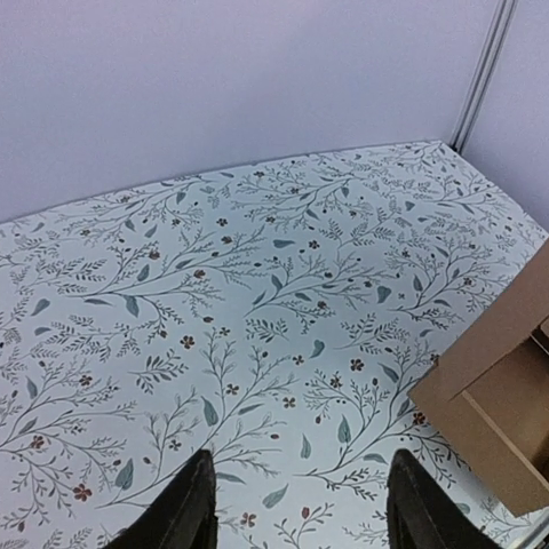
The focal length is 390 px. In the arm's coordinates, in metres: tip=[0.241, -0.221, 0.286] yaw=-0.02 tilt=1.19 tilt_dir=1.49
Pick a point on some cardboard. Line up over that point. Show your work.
Cardboard: at (512, 395)
Spot straight below the gripper: (255, 537)
Gap right in the picture ≈ 0.298 m
Gap up in the picture ≈ 0.145 m
Picture right, in the arm's axes = (cos(yaw), sin(yaw)) = (cos(-0.02), sin(-0.02)) = (1.000, -0.020)
Picture up, in the arm's axes = (-sin(yaw), cos(yaw)) = (0.020, 1.000)
Move = gap right × picture right + gap up × picture up = 0.298 × (1.000, -0.020) + 0.145 × (0.020, 1.000) = (0.301, 0.139) m
Target = tip + move = (0.241, -0.221) + (0.301, 0.139) = (0.542, -0.082) m
Length of the move = √(0.301² + 0.139²) = 0.332 m
Lined up before moving (within 0.02 m)? 0.332 ≥ 0.02, so no
